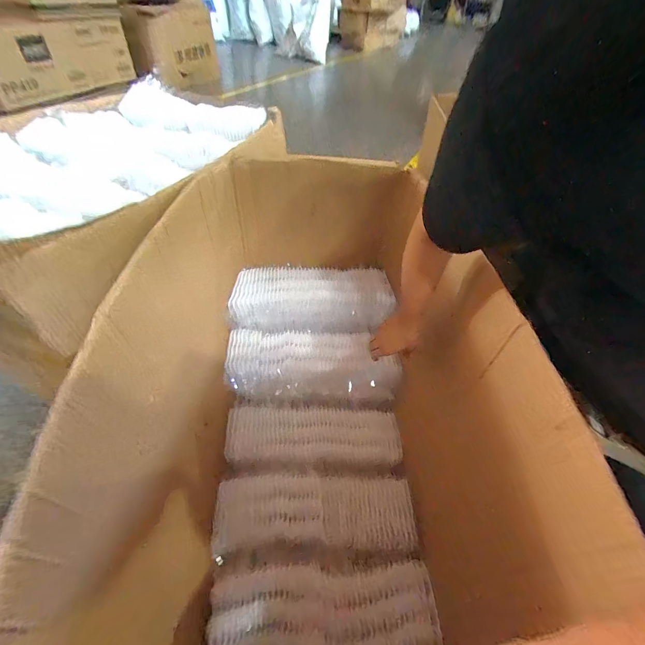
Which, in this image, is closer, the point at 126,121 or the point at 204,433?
the point at 204,433

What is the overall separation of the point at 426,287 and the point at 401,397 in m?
0.37

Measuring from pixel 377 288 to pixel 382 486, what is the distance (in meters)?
0.46

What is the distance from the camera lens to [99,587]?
0.989 feet

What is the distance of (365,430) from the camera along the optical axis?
29.66 inches

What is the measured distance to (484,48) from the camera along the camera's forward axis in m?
0.23

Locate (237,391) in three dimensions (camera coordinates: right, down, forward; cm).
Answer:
(-19.8, 16.2, 74.2)

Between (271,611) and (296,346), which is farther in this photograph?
(296,346)

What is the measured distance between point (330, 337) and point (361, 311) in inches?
4.28

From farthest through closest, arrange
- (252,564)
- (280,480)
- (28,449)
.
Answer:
(28,449), (280,480), (252,564)

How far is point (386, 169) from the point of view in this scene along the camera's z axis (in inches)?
28.70

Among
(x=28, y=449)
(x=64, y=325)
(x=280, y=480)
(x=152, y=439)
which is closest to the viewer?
(x=152, y=439)

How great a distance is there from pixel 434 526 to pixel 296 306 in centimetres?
55.8

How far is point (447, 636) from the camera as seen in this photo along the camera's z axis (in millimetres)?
493

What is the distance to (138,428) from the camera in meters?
0.40

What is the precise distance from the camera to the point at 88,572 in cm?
28.5

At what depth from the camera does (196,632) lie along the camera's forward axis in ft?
1.61

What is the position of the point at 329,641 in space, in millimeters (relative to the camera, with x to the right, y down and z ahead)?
(11, 504, 501)

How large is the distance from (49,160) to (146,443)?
2.421 ft

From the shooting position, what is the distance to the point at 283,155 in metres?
1.00

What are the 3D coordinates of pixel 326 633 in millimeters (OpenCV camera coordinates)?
(6, 499, 508)

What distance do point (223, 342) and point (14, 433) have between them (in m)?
0.57

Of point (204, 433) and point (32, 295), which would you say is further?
point (204, 433)
